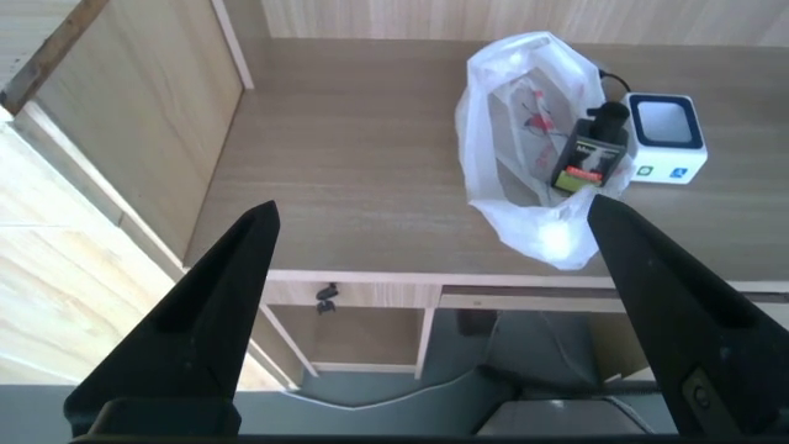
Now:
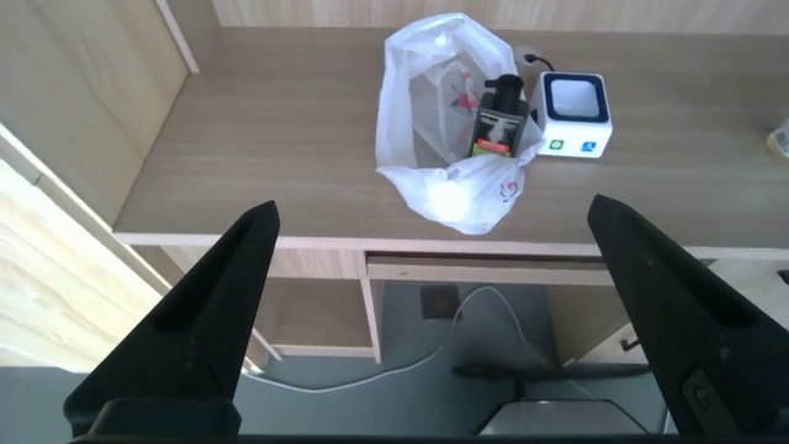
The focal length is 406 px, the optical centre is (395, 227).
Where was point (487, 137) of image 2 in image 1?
[579, 165]
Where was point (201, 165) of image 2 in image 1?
[269, 192]
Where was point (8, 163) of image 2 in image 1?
[95, 205]
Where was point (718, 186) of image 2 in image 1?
out of view
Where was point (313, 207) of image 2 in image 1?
[394, 239]
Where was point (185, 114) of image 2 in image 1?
[244, 134]
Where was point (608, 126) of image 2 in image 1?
[703, 152]
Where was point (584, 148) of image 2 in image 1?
[674, 174]
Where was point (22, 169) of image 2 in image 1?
[107, 210]
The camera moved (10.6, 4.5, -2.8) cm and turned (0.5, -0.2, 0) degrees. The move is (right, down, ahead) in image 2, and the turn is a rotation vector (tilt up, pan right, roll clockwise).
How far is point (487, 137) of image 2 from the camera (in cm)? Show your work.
In image 1: (579, 165)
Lens distortion: small
Without the rotation = (579, 165) rotated by (-0.5, 0.2, 0) degrees = (580, 169)
Parallax in x = 580 - 487 = 93 px
Pixels from centre = 580 - 395 = 185 px
Depth = (focal length × move right - pixels from centre × move ahead) / parallax = (406 × 10.6 - 185 × (-2.8)) / 93 = (4303.6 - (-518)) / 93 = 4821.6 / 93 = 51.8 cm
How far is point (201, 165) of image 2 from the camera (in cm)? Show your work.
In image 1: (269, 192)
Lens distortion: small
Without the rotation = (269, 192) rotated by (-0.5, 0.2, 0) degrees = (271, 196)
Parallax in x = 271 - 201 = 70 px
Pixels from centre = 271 - 395 = -124 px
Depth = (focal length × move right - pixels from centre × move ahead) / parallax = (406 × 10.6 - (-124) × (-2.8)) / 70 = (4303.6 - 347.2) / 70 = 3956.4 / 70 = 56.5 cm
